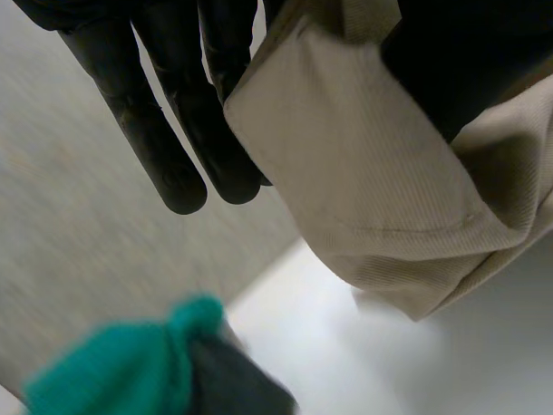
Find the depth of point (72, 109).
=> Approximately 23.8 in.
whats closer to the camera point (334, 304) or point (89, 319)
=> Point (334, 304).
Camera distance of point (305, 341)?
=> Approximately 16.6 in.
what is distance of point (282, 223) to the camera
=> Approximately 28.2 in.
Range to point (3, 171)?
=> Approximately 22.9 in.
